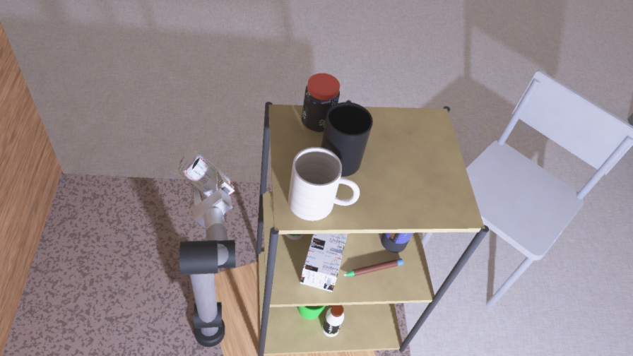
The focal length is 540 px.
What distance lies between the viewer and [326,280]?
3.606 feet

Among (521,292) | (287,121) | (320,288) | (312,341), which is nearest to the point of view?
(287,121)

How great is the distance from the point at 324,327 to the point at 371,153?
0.558 metres

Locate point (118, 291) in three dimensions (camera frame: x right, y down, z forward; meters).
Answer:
(-0.511, 0.292, 1.390)

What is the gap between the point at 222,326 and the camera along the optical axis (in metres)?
1.331

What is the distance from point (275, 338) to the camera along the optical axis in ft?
4.439

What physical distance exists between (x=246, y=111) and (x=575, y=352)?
6.290 ft

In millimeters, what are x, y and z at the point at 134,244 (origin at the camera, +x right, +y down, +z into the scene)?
(-498, 183, 1476)

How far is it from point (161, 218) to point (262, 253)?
1.016ft

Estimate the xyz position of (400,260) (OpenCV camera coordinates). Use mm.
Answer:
(185, 181, 1184)

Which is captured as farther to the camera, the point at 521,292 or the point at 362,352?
the point at 521,292

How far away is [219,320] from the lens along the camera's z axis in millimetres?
1243

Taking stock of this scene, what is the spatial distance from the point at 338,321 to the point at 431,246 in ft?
4.232

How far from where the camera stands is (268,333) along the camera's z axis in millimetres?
1360

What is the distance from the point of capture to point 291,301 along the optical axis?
111.0cm

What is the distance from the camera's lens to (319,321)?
4.573 ft

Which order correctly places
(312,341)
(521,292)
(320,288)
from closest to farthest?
(320,288) → (312,341) → (521,292)

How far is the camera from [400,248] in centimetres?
120.0

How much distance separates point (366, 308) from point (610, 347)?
4.804 ft

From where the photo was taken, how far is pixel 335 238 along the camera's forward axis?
1.136 m

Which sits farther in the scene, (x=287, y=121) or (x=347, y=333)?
(x=347, y=333)

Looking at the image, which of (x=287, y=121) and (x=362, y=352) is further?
(x=362, y=352)

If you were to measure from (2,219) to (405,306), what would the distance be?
1598 millimetres
